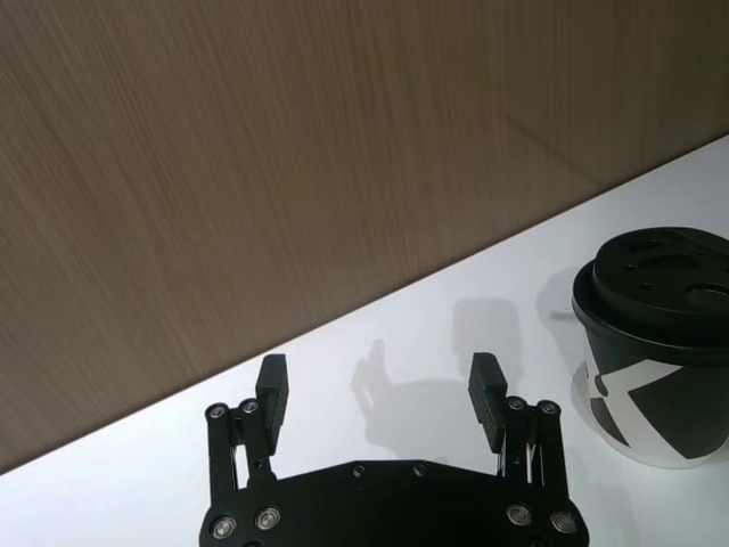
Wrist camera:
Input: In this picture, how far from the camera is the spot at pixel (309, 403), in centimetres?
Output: 33.3
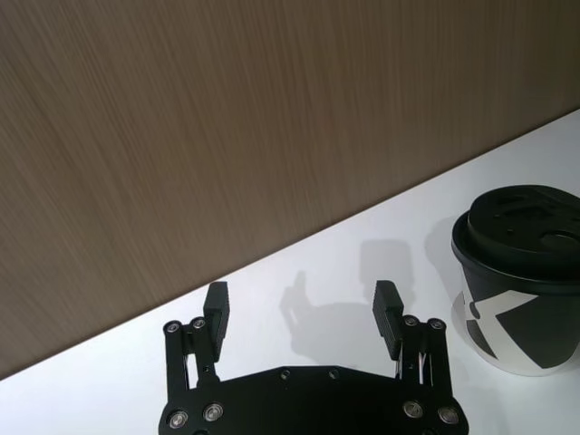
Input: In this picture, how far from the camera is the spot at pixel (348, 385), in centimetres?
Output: 11.7
